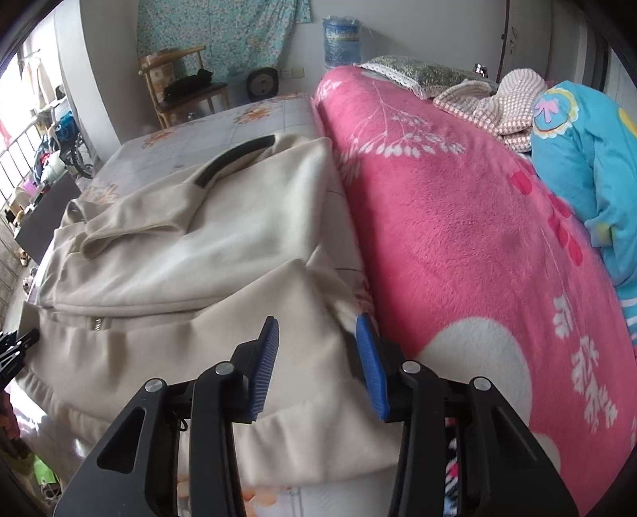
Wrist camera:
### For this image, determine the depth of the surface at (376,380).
7.8 centimeters.

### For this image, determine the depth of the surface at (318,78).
149.5 centimeters.

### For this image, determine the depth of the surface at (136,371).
14.6 centimeters.

